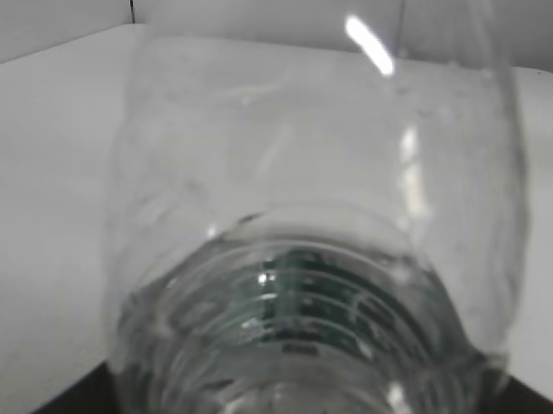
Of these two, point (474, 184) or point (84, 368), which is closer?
point (84, 368)

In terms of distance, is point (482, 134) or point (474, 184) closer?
point (474, 184)

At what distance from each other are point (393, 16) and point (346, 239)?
41.9 centimetres

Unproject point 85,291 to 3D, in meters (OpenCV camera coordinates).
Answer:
(-0.085, 0.037, 0.206)

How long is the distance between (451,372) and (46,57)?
54.6 centimetres

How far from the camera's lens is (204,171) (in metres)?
0.30

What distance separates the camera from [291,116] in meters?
0.39

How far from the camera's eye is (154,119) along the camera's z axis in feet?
1.20

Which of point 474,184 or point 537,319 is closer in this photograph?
point 537,319

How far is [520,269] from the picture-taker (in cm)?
23.8

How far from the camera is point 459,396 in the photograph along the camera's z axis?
0.07m

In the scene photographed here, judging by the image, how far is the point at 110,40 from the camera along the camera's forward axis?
580 millimetres

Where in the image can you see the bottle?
(309, 270)

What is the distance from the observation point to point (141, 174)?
29.2 centimetres

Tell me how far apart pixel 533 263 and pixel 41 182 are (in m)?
0.28

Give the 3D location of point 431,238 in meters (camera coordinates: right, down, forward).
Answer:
(0.087, 0.018, 0.258)

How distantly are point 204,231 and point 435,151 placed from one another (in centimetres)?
19.9

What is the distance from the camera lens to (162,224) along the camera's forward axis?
0.817ft
